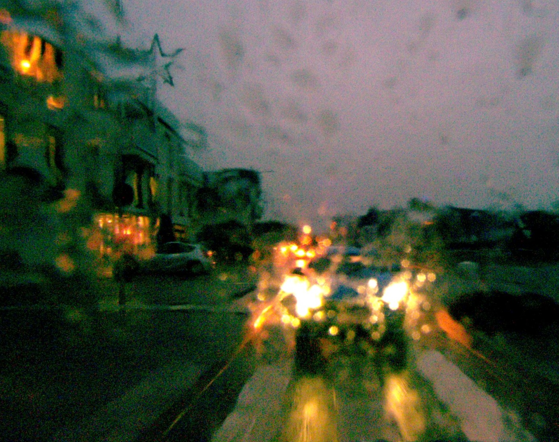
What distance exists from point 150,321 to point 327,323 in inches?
177

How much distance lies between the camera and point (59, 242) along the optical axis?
55.0 feet

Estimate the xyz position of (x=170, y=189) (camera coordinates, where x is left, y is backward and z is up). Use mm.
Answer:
(7228, -29885, 2104)

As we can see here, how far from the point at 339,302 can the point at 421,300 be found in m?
6.03

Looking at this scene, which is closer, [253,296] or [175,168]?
[253,296]

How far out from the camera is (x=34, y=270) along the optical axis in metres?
15.3

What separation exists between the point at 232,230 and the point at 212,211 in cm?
352

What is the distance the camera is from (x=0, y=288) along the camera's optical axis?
1340 cm

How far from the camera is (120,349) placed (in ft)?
20.9

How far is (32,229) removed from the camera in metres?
15.4

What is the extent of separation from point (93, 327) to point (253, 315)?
3.00 metres

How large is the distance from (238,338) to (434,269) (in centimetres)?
1704

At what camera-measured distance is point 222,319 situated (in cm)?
847

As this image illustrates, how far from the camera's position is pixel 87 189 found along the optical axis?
1949 cm

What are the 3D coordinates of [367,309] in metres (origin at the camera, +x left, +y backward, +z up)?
(-1.32, -5.31, -1.31)

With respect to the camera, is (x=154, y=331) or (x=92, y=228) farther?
(x=92, y=228)

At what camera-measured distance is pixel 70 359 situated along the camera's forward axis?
604 centimetres

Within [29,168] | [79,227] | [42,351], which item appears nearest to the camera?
[42,351]

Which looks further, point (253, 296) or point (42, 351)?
point (253, 296)

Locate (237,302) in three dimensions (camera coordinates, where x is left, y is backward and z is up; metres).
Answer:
(1.03, -10.81, -2.27)

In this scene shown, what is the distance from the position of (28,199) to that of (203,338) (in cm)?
848

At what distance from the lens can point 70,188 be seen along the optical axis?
17.6 meters

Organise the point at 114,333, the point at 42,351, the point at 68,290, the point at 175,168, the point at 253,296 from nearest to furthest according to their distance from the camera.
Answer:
the point at 42,351
the point at 114,333
the point at 253,296
the point at 68,290
the point at 175,168
